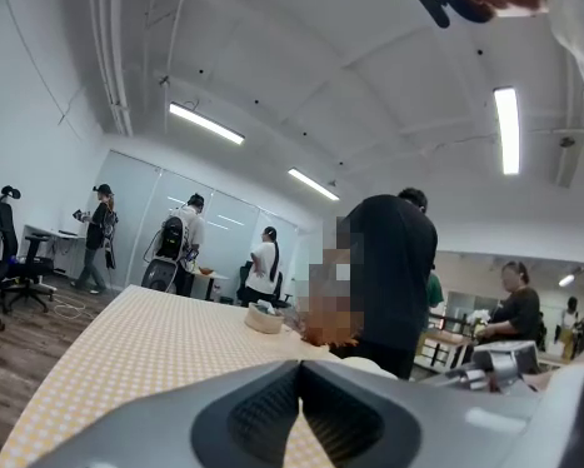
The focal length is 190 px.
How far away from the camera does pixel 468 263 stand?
127.00 inches

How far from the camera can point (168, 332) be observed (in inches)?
17.95

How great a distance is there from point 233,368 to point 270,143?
4.054 metres

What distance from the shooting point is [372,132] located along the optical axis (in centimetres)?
303.4

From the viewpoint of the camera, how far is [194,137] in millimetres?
3430

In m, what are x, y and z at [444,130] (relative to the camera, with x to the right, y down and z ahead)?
(2.394, -1.751, 2.424)

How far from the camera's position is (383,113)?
2628 mm

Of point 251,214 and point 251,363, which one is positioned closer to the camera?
point 251,363

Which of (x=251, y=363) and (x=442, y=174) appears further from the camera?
(x=442, y=174)

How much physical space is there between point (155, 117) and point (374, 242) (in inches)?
170.42

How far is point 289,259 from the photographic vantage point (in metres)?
4.619

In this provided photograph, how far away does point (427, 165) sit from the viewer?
3259 millimetres

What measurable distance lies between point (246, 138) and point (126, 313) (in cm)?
395.3

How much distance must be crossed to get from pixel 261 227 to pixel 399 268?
3.659 m

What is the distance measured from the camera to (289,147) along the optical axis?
376.7cm

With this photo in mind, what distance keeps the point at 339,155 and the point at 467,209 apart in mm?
2699

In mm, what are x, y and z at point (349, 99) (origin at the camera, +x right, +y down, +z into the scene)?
(851, -2076, 2594)

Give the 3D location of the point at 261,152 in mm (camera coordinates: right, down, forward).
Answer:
(-649, -1809, 4064)

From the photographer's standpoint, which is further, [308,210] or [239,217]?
[308,210]

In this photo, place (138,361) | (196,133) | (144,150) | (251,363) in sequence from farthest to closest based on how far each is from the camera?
(196,133), (144,150), (251,363), (138,361)

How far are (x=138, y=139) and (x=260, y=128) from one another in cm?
227.5

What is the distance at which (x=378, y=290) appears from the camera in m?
0.769

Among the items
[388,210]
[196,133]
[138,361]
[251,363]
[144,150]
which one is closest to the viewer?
[138,361]
